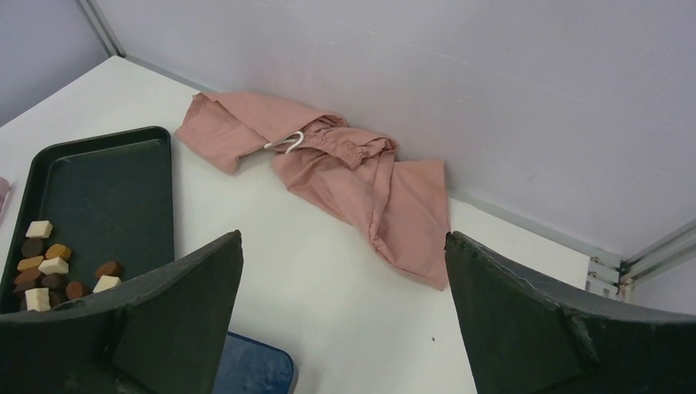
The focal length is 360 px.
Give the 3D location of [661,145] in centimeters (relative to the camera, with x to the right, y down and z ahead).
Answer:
(38.5, -6.4, 43.1)

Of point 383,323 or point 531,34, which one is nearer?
point 531,34

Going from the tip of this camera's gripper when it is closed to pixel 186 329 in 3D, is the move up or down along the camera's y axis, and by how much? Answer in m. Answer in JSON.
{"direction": "down", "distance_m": 0.019}

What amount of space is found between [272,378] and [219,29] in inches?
23.52

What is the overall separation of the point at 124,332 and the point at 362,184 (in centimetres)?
53.0

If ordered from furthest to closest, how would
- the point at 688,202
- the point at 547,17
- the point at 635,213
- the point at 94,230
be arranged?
1. the point at 94,230
2. the point at 635,213
3. the point at 688,202
4. the point at 547,17

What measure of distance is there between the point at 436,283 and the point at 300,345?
21.4 centimetres

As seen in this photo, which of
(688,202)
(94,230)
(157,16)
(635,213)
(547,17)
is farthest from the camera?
(157,16)

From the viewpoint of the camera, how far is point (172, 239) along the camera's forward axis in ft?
1.859

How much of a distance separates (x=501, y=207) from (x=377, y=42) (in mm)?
356

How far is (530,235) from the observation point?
0.597m

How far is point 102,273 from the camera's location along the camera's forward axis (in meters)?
0.528

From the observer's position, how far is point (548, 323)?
0.072 metres

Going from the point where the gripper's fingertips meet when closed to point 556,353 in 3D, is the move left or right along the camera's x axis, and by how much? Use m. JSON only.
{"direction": "right", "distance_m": 0.043}

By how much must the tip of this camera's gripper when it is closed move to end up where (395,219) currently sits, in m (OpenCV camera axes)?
(0.080, 0.017, 0.421)

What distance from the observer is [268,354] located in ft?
1.398

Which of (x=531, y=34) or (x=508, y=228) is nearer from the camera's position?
(x=531, y=34)

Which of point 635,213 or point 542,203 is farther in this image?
point 542,203

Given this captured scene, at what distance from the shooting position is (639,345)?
0.050 m

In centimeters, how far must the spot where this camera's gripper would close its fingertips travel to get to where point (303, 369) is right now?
39.1

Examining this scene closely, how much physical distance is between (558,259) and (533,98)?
0.893 feet

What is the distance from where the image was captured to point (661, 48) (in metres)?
0.363

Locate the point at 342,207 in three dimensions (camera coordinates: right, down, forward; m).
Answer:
(-0.006, 0.014, 0.573)

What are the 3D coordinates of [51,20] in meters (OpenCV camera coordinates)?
(-0.623, -0.377, 0.744)

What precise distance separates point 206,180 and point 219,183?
0.027 m

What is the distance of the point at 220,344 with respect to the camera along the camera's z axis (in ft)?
0.403

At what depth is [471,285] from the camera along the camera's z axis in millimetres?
117
